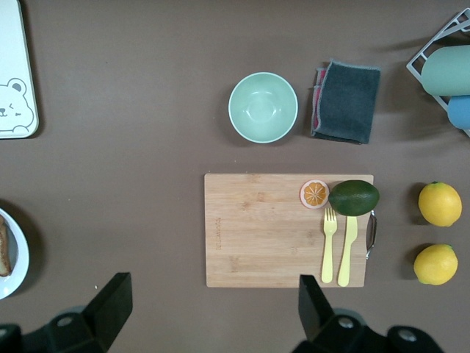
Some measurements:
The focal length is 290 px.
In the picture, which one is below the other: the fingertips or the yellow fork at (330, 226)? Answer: The fingertips appear below the yellow fork at (330, 226) in the picture.
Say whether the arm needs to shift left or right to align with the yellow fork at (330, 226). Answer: My answer: right.
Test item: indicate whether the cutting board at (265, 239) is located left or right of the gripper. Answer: From what I can see, right.
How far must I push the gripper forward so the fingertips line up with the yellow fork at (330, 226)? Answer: Estimated 38.8 centimetres.
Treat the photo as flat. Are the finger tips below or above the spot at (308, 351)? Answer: In the photo, the finger tips are above the spot at (308, 351).
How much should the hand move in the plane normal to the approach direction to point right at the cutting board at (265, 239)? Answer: Go 7.3 centimetres to the right and 11.2 centimetres down.
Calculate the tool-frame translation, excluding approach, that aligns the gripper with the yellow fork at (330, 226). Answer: The in-plane displacement from the gripper axis to the yellow fork at (330, 226) amounts to 20.0 centimetres to the right and 8.2 centimetres down.
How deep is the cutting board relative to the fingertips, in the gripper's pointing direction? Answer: About 40.2 centimetres along the axis.
